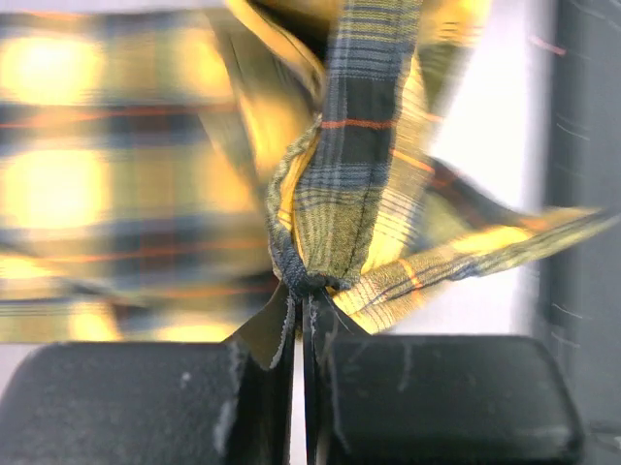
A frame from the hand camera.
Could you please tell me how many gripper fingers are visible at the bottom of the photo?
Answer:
Two fingers
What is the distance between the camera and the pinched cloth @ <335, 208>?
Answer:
About 13.1 cm from the camera.
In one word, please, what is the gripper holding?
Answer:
Cloth
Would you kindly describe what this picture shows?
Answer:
A dark two-fingered gripper is pinching a yellow, dark blue and olive plaid cloth above a pale surface, with a dark strip along the right side.
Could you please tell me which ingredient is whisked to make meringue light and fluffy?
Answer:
Egg whites
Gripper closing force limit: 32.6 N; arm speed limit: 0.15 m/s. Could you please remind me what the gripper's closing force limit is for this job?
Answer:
The closing force limit is 32.6 N.
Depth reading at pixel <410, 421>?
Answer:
Looks like 3.0 cm.
